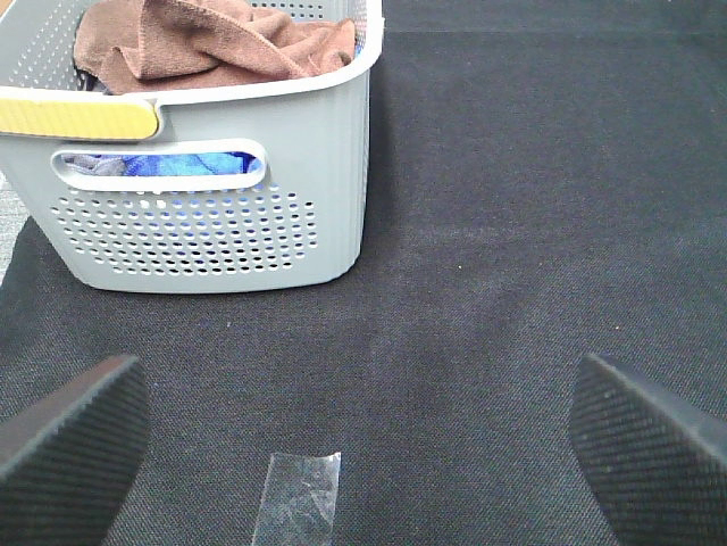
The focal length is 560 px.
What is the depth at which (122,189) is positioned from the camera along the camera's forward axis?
33.9cm

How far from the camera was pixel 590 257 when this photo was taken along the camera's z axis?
0.459m

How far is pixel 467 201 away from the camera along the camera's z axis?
1.646 ft

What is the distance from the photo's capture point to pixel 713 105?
0.586 meters

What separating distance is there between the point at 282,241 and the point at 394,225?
0.127 m

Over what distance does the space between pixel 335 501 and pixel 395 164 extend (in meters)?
0.306

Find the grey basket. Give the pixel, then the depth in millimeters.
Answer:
(226, 217), 366 millimeters

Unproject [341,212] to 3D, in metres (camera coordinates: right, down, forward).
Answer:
(-0.014, -0.025, 0.387)

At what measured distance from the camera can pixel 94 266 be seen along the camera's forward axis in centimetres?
41.3

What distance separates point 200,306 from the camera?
434 millimetres

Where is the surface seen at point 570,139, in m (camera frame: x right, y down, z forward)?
(0.206, -0.107, 0.555)

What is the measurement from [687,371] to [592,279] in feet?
0.301

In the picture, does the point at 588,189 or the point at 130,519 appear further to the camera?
the point at 588,189

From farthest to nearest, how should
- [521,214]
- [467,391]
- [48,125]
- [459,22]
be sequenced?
1. [459,22]
2. [521,214]
3. [467,391]
4. [48,125]

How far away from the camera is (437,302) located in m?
0.434

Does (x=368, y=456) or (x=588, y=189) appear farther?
(x=588, y=189)

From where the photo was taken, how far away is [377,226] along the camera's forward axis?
1.588ft

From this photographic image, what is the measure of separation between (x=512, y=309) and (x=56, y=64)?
411mm
